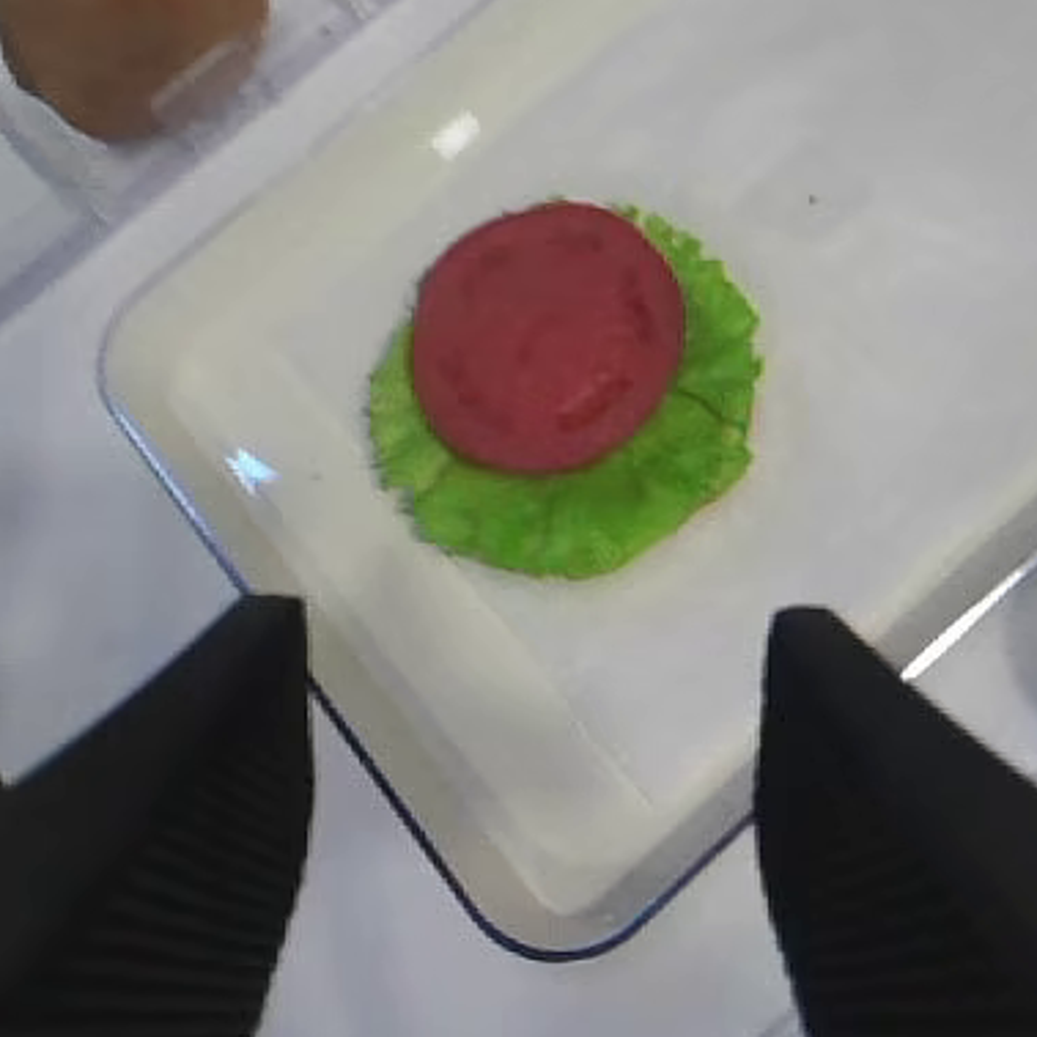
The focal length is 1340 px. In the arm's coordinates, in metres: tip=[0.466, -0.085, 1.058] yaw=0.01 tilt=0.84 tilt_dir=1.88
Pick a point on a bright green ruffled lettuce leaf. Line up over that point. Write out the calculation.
Bright green ruffled lettuce leaf: at (566, 525)
Where the gripper would land: (848, 874)
Error right in the picture ≈ -0.065 m
Error up in the picture ≈ 0.089 m
Picture right, in the arm's axes = (cos(yaw), sin(yaw)) = (cos(0.01), sin(0.01)) = (1.000, 0.010)
Picture up, in the arm's axes = (-sin(yaw), cos(yaw)) = (-0.010, 1.000)
Move = error right · picture right + error up · picture up = -0.065 · (1.000, 0.010) + 0.089 · (-0.010, 1.000) = (-0.066, 0.088) m
Goal = tip + move = (0.466, -0.085) + (-0.066, 0.088) = (0.400, 0.003) m
Distance to move = √((-0.066)² + 0.088²) = 0.110 m
Lined up before the move (within 0.02 m)? 0.110 ≥ 0.02, so no
